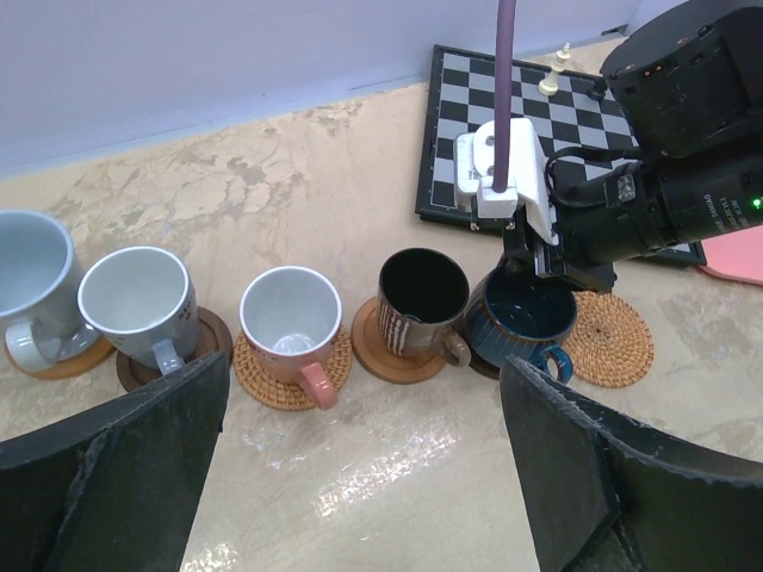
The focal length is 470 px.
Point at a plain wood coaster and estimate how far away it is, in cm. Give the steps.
Pixel: (390, 368)
Endpoints: (354, 318), (422, 381)
Span in the image = √((422 - 354)² + (381 - 318)²) = 93 px
Physical span ≈ 8.1 cm
Depth = focal length × physical span / span in the image = 470 × 8.1 / 93 = 40.9 cm
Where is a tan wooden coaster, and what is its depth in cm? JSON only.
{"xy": [610, 344], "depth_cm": 43.7}
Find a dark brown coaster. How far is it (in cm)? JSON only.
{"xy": [134, 374], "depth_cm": 36.5}
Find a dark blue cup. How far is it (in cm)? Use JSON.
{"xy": [520, 316], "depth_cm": 39.7}
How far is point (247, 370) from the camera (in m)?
0.378
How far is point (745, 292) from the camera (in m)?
0.501
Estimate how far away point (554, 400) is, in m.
0.103
